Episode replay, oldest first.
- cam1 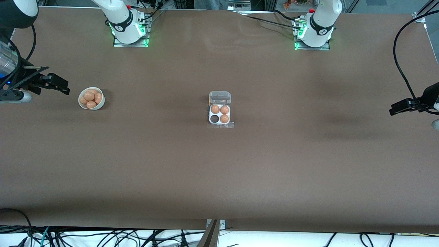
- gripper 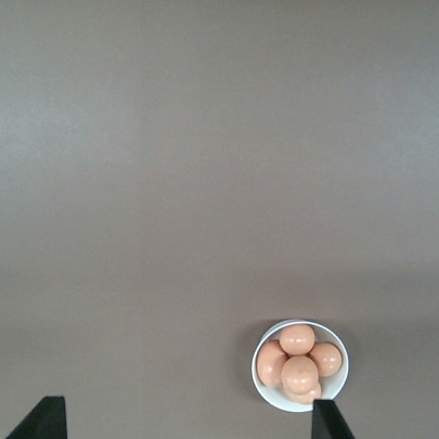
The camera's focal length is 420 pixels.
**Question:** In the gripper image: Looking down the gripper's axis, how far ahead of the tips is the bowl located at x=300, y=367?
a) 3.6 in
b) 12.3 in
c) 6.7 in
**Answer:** b

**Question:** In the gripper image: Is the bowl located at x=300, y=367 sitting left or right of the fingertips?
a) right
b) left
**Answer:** a

